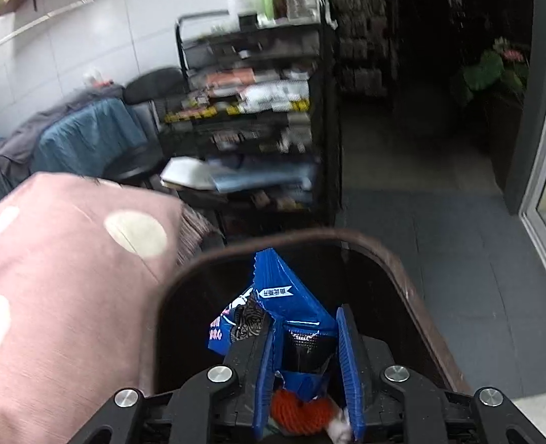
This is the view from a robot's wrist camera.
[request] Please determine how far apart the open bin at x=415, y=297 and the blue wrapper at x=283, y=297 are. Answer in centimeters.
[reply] 14.2 cm
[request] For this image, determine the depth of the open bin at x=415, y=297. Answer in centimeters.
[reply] 20.9 cm
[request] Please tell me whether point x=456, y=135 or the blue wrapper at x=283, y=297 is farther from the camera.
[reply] Point x=456, y=135
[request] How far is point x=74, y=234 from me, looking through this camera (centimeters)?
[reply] 24.2 cm
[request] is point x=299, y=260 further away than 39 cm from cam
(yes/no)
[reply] No
